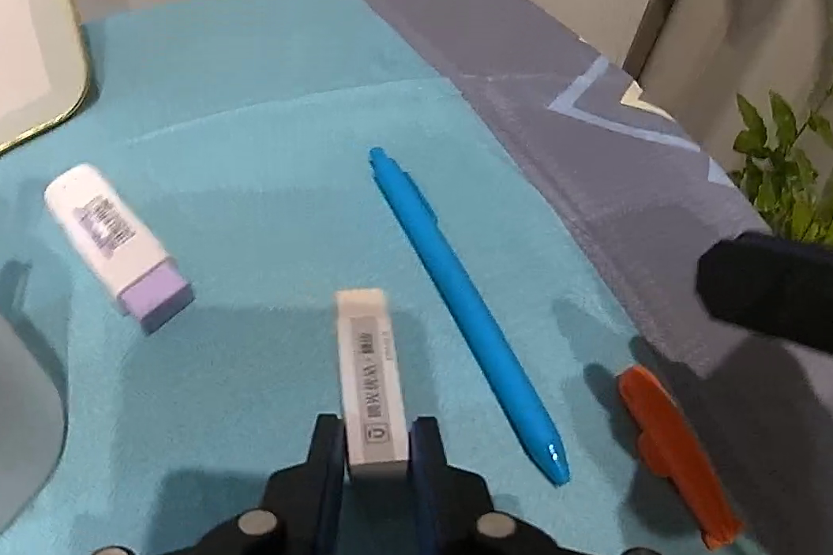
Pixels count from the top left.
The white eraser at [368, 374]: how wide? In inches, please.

0.6in

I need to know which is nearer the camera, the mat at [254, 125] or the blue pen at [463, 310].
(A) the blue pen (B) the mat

(A) the blue pen

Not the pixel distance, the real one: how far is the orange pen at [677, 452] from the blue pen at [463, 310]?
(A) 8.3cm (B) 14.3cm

(A) 8.3cm

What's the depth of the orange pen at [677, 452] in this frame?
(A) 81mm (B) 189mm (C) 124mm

(C) 124mm

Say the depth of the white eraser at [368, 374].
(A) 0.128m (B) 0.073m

(A) 0.128m

